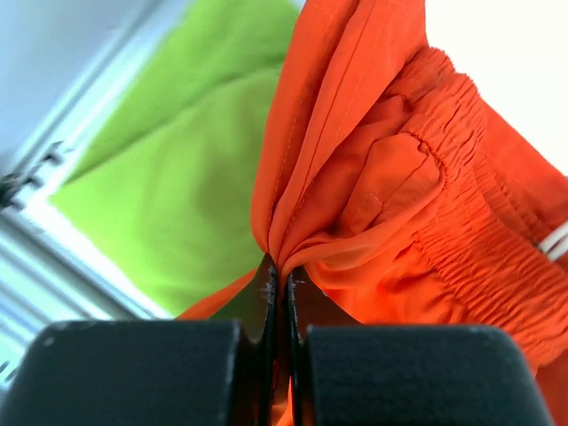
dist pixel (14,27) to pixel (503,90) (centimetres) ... 42.7
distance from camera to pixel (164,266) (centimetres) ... 30.4
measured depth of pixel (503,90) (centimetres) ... 31.1
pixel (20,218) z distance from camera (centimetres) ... 32.6
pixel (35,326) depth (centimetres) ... 33.6
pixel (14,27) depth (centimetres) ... 29.2
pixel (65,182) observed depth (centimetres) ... 31.0
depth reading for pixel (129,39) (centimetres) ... 30.3
